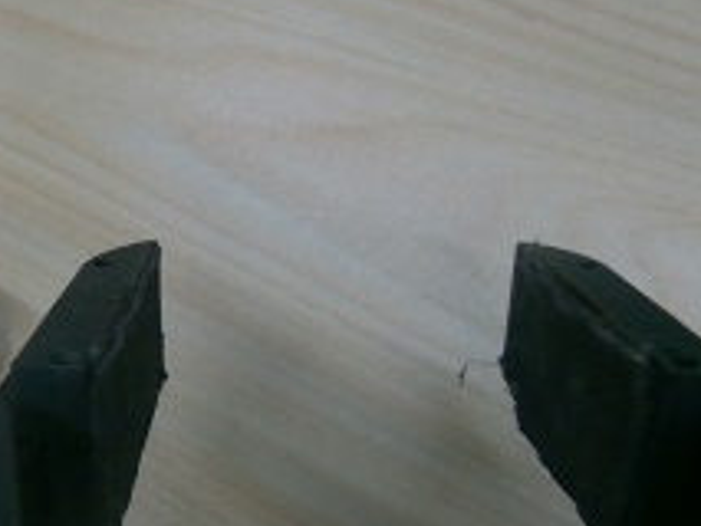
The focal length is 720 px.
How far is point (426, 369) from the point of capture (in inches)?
4.95

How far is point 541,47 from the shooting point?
0.155 m

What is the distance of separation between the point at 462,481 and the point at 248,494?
0.035 meters

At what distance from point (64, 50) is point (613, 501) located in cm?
13.5

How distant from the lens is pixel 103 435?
0.225 feet

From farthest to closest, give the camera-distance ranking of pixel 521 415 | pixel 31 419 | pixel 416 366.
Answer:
1. pixel 416 366
2. pixel 521 415
3. pixel 31 419

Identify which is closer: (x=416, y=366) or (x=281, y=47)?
(x=416, y=366)

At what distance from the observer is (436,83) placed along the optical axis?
0.491 ft

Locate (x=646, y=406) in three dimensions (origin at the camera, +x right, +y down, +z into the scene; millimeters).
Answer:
(28, 14, 71)

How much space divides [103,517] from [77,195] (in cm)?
8.3

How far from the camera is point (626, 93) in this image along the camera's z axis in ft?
0.495

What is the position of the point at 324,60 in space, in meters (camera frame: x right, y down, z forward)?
(-0.006, -0.043, 0.151)

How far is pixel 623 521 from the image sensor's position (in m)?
0.075

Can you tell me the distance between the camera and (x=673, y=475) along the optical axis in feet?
0.239

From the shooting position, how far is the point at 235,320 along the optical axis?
0.127 meters

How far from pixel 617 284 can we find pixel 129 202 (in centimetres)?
8.9

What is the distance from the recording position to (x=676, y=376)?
0.070 m

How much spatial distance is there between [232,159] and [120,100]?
2.8cm

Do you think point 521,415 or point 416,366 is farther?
point 416,366

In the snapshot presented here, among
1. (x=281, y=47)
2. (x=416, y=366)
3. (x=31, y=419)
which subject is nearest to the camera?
(x=31, y=419)

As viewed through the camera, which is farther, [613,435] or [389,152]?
[389,152]

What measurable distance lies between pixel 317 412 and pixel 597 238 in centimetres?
6.1

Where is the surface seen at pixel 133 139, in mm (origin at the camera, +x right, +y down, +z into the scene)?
(-44, -25, 141)
